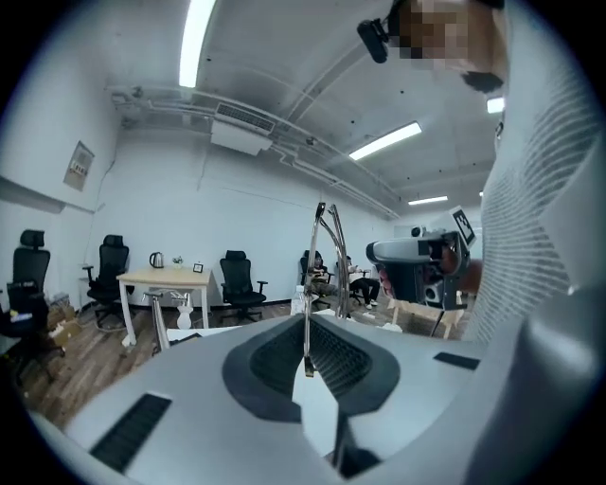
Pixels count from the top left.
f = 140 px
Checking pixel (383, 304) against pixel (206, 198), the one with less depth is pixel (206, 198).
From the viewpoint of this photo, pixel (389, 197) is 4.9 meters away.
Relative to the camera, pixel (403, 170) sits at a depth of 3.5 meters.
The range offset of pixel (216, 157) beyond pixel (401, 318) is 0.4 meters.
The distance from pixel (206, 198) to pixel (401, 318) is 3.7 meters.
